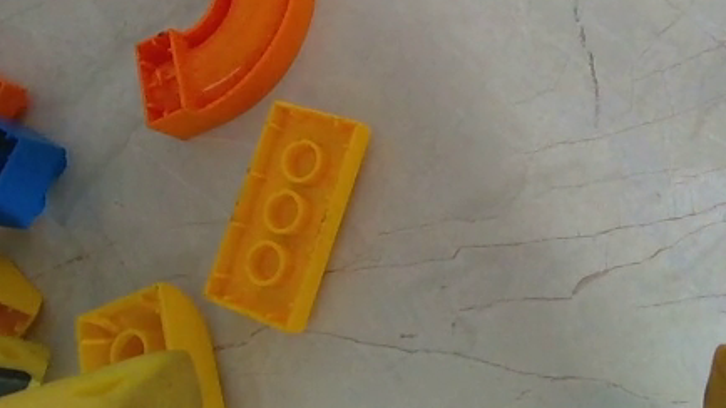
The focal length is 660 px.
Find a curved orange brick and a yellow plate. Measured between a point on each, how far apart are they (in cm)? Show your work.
Curved orange brick: pixel (231, 19), depth: about 22.1 cm
Yellow plate: pixel (290, 214), depth: about 20.0 cm
Gap across the image: about 6.8 cm
Depth gap = 22.1 - 20.0 = 2.1 cm
Total distance = sqrt(gap across the image^2 + depth gap^2) = sqrt(6.8^2 + 2.1^2) = 7.1 cm
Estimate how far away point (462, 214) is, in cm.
19.2
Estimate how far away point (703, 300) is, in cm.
16.8
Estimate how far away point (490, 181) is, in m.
0.192
